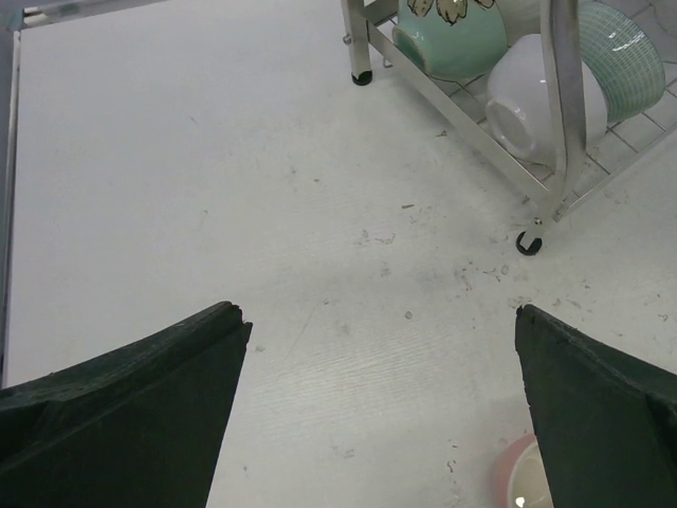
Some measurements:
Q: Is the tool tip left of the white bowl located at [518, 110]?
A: Yes
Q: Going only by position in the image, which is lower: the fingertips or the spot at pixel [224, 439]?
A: The spot at pixel [224, 439] is lower in the image.
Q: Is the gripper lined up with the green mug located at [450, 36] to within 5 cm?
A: No
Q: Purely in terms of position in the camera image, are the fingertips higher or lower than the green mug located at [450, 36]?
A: The fingertips are lower in the camera image.
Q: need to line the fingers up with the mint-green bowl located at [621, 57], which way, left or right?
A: Easy: right.
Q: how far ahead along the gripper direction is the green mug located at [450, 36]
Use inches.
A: About 12.1 in, forward only.
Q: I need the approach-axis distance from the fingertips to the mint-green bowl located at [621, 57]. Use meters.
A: About 0.271 m.
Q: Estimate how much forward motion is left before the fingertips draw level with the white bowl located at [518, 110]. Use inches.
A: Approximately 9.3 in.
